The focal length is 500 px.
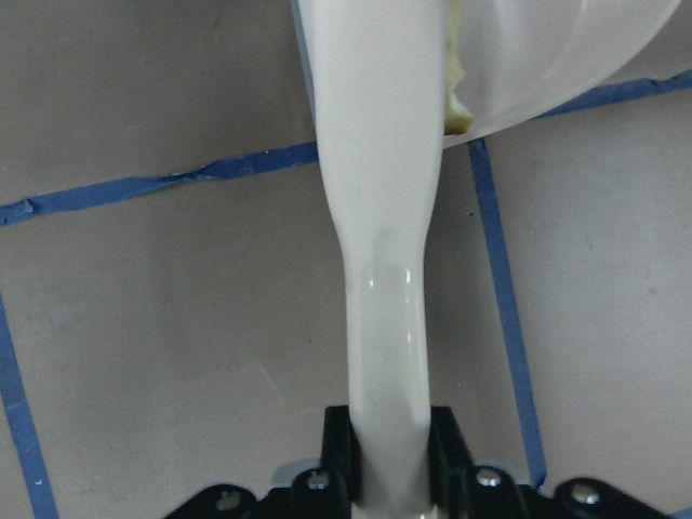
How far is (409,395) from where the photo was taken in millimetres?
139

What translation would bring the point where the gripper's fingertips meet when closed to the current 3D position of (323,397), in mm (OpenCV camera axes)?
(-25, 9, 86)

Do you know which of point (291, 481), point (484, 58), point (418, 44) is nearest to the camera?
point (291, 481)

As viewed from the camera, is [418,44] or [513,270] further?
[513,270]

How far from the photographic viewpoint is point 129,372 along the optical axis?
23.3cm

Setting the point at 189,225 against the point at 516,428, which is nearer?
the point at 189,225

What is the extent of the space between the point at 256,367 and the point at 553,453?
0.162 m

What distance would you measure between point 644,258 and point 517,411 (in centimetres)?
10.7

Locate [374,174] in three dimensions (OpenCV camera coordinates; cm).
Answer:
(0.7, -2.4, 14.0)

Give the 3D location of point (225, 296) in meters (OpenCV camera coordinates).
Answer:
(-0.059, 0.017, 0.238)

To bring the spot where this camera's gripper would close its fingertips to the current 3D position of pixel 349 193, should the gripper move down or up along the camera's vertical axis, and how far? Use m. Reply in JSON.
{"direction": "up", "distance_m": 0.077}

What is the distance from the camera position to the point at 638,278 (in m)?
0.269

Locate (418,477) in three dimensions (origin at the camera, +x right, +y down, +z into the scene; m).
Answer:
(0.019, 0.060, 0.138)

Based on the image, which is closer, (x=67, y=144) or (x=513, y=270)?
(x=67, y=144)

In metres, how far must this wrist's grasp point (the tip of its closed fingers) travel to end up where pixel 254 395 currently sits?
0.100

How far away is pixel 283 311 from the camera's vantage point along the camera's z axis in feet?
0.796

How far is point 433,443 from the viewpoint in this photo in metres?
0.144

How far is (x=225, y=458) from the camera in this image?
241 mm

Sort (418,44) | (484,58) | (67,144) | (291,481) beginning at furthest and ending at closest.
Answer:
(484,58) > (67,144) > (418,44) > (291,481)

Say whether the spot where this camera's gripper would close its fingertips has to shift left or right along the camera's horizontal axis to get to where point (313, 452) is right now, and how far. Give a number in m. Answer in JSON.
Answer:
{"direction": "left", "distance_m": 0.030}

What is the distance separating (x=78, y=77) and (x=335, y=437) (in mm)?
198

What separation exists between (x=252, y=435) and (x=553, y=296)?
0.168m

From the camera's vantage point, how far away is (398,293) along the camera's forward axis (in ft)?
0.464

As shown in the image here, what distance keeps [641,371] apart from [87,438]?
11.15 inches

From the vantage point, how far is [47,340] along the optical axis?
228mm

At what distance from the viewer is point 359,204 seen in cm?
14.1

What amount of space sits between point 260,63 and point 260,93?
14 mm
